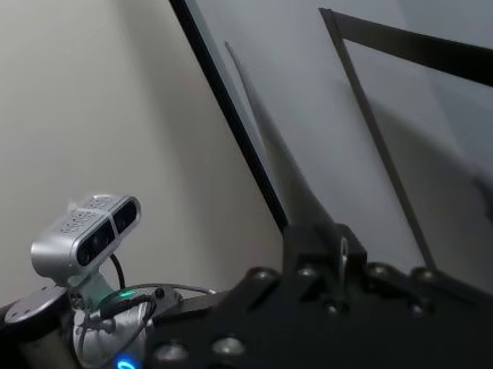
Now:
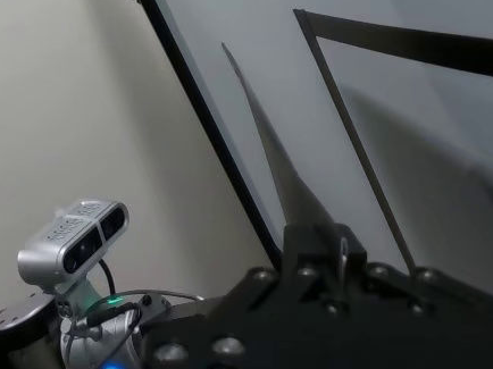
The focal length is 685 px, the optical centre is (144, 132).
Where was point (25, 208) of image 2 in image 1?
[44, 197]
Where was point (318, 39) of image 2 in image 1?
[344, 40]
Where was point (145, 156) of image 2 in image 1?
[167, 148]
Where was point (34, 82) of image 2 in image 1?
[55, 70]
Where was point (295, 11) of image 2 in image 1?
[322, 10]
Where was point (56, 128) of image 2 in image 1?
[76, 118]
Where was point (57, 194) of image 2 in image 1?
[76, 185]
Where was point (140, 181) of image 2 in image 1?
[161, 173]
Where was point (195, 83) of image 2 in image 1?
[219, 75]
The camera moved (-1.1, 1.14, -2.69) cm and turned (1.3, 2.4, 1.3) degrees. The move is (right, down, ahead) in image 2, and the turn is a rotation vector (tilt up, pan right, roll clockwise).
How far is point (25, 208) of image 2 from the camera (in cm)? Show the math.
In image 1: (44, 197)
Lens distortion: small
With the camera's turn undone = (44, 197) rotated by (-1.3, -2.4, -1.3) degrees = (16, 216)
Parallax in x = 16 - 25 = -9 px, too small to triangulate
Depth ≈ 110.3 cm
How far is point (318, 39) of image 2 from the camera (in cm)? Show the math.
In image 1: (344, 40)
Lens distortion: small
With the camera's turn undone = (344, 40) rotated by (-1.3, -2.4, -1.3) degrees = (311, 53)
Parallax in y = 53 - 39 = 14 px
Pixels from centre = 53 - 132 = -79 px
Depth = (focal length × move down - pixels from centre × move ahead) / parallax = (685 × 1.14 - (-79) × (-2.69)) / 14 = (780.9 - 212.51) / 14 = 568.39 / 14 = 40.6 cm
